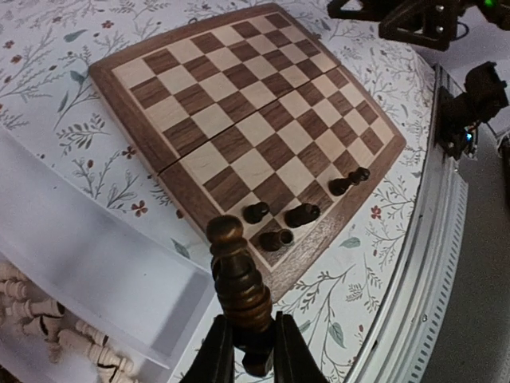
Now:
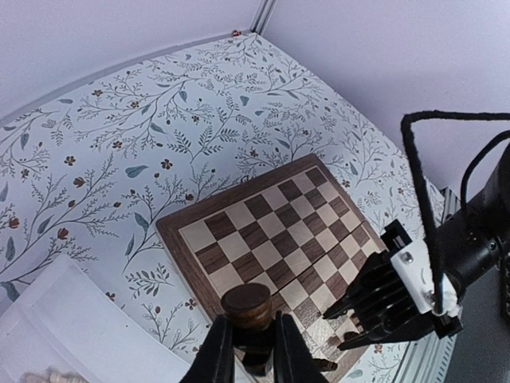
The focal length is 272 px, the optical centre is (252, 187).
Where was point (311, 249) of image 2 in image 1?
[274, 83]
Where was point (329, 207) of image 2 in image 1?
[295, 47]
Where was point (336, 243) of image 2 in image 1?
[307, 81]
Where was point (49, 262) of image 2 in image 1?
out of view
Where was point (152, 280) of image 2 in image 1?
[85, 132]
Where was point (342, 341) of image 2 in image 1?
[326, 191]
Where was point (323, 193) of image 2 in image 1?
[287, 34]
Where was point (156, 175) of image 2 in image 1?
[96, 35]
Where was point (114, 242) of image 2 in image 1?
[47, 102]
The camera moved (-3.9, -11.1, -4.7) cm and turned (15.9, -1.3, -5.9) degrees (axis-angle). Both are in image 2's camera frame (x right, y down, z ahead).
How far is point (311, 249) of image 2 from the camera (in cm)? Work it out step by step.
In image 1: (274, 83)
Lens distortion: too large to triangulate
Estimated depth ≈ 35.0 cm
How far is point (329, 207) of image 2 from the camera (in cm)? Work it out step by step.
In image 1: (295, 47)
Lens distortion: too large to triangulate
Estimated depth ≈ 40.0 cm
